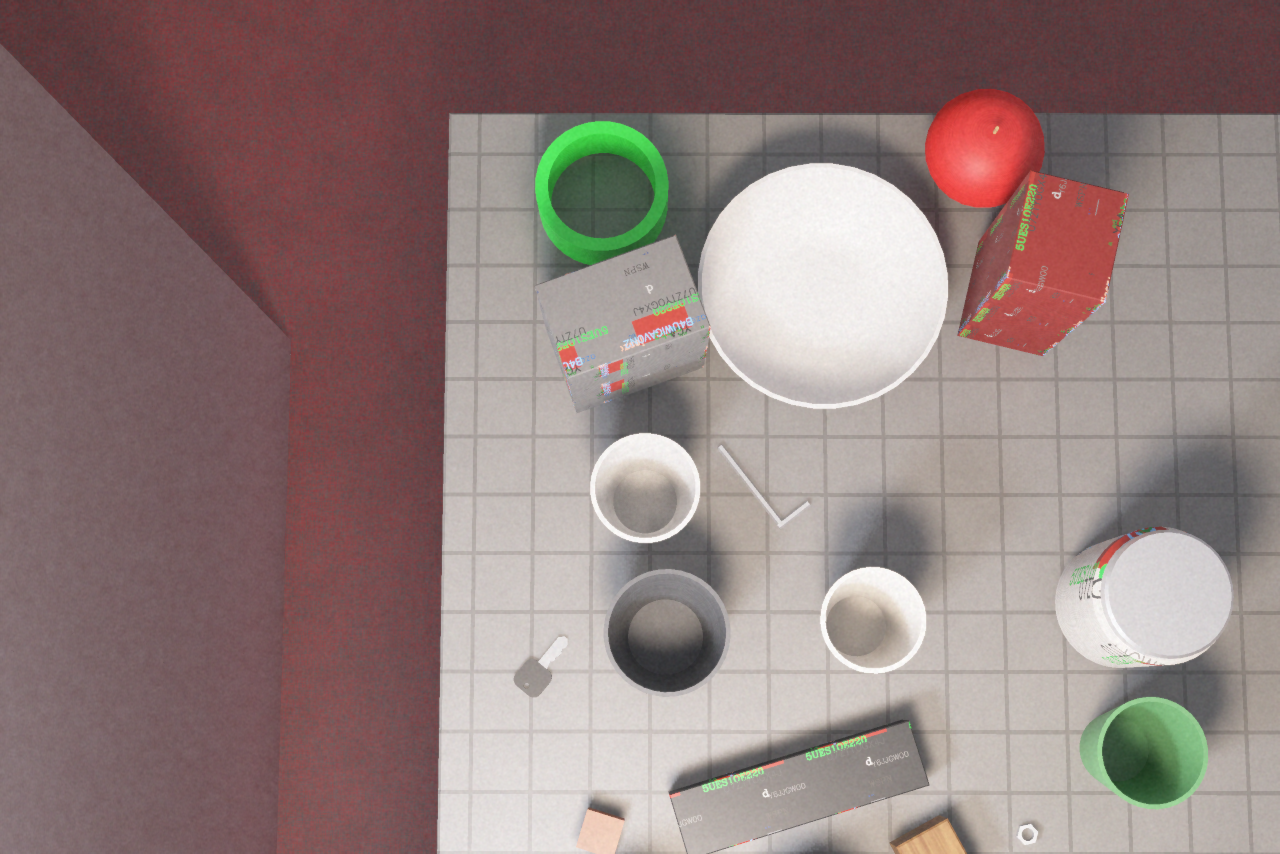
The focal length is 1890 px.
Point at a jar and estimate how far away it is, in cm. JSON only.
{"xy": [1144, 599], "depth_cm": 119.3}
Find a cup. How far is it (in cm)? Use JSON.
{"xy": [1146, 752], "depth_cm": 131.1}
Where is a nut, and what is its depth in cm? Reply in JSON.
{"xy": [1020, 834], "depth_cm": 130.0}
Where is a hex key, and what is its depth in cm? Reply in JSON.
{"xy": [758, 493], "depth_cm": 133.7}
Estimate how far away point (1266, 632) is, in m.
1.33
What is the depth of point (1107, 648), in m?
1.24
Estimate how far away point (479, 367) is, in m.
1.35
